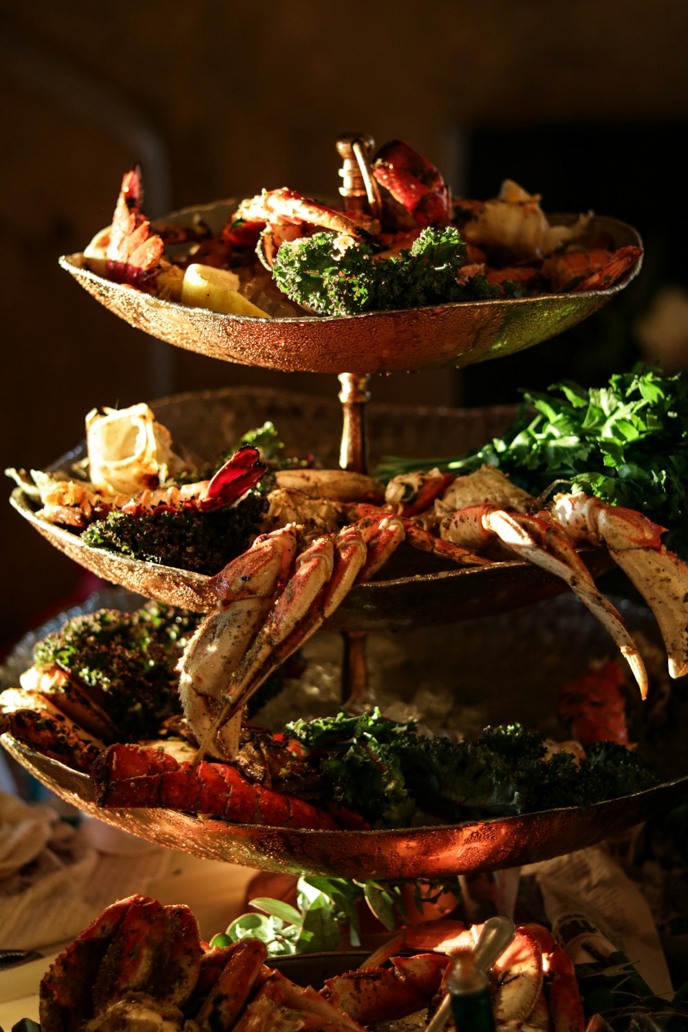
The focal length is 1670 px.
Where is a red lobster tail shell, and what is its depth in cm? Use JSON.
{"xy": [196, 790], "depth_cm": 94.1}
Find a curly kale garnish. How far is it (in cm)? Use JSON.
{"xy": [458, 772], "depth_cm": 97.0}
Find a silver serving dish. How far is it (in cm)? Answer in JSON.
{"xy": [357, 331], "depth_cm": 91.2}
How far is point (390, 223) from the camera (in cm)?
102.5
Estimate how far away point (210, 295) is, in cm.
96.9
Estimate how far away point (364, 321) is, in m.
0.90
